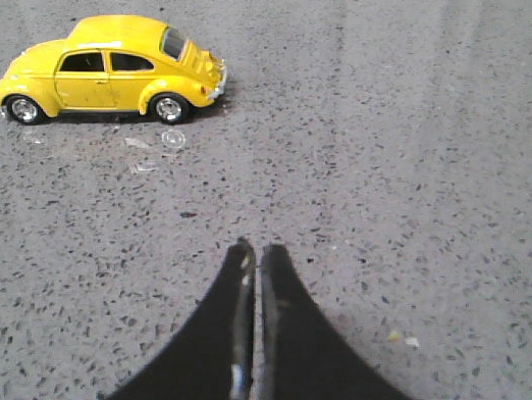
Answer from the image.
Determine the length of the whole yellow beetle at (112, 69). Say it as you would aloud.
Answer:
eleven centimetres
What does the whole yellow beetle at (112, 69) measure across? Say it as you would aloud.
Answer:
five centimetres
